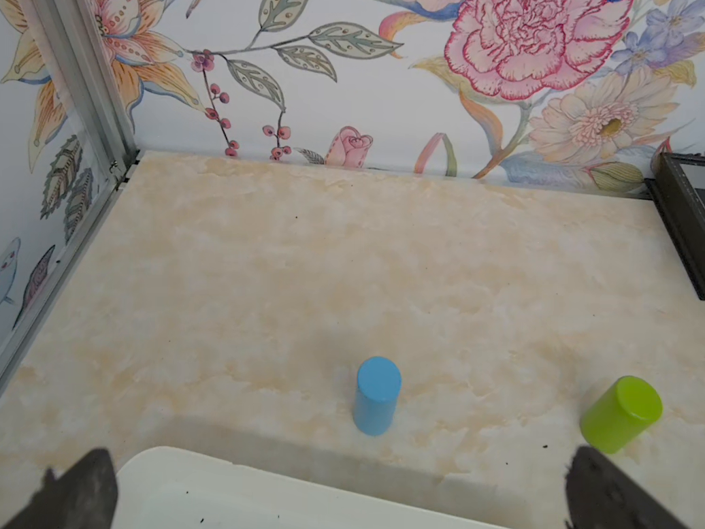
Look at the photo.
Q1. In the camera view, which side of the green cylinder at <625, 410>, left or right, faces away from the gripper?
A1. right

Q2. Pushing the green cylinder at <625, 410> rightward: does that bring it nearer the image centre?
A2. no

